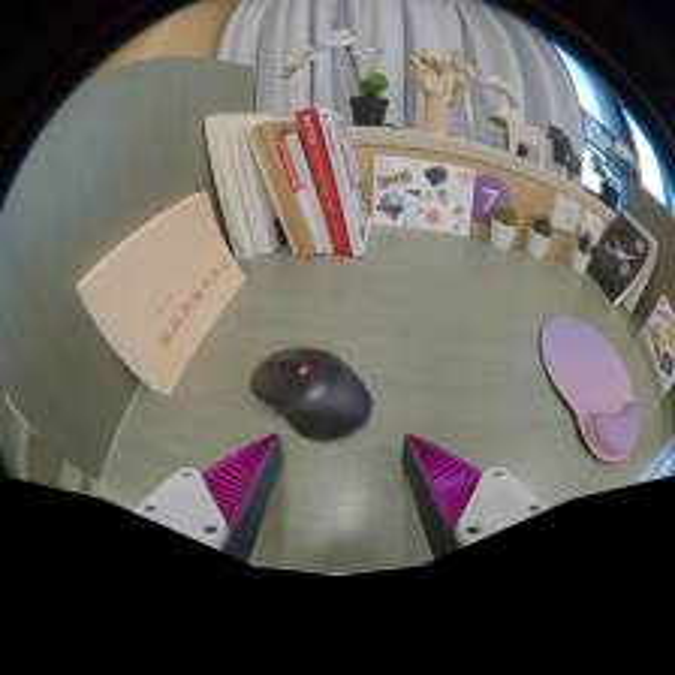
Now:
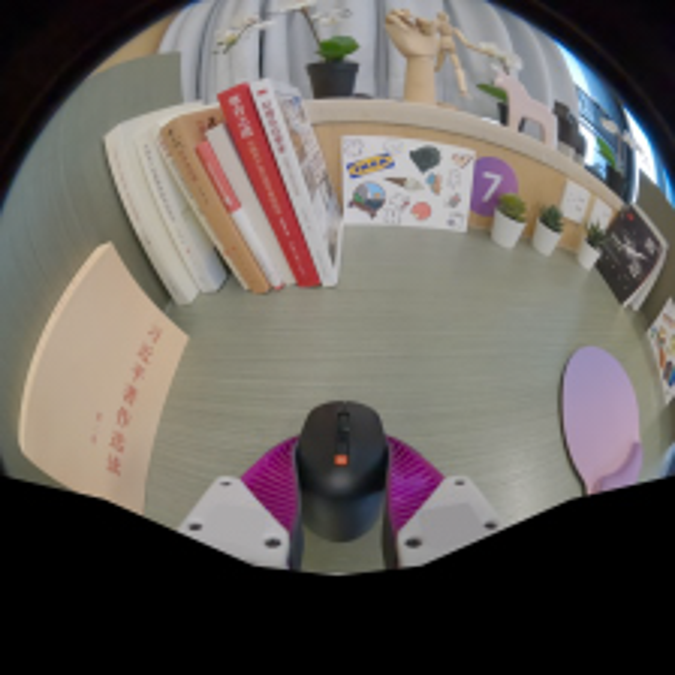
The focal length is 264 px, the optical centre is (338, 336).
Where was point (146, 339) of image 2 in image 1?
[217, 266]
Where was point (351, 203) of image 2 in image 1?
[378, 207]
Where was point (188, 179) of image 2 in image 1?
[268, 164]
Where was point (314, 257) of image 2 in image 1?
[349, 231]
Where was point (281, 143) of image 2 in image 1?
[335, 151]
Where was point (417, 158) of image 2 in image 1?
[429, 175]
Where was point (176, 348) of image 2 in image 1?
[236, 281]
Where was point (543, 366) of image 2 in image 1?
[523, 320]
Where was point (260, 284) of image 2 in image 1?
[307, 250]
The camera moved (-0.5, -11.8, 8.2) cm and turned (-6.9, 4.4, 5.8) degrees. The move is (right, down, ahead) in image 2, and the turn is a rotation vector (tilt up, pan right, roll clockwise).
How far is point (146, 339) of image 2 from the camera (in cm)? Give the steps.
Same point in image 1: (217, 266)
Lens distortion: too large to triangulate
Depth by eye ≈ 21.3 cm
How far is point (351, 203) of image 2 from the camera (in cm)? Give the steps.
Same point in image 1: (378, 207)
Lens distortion: too large to triangulate
Depth by eye ≈ 37.7 cm
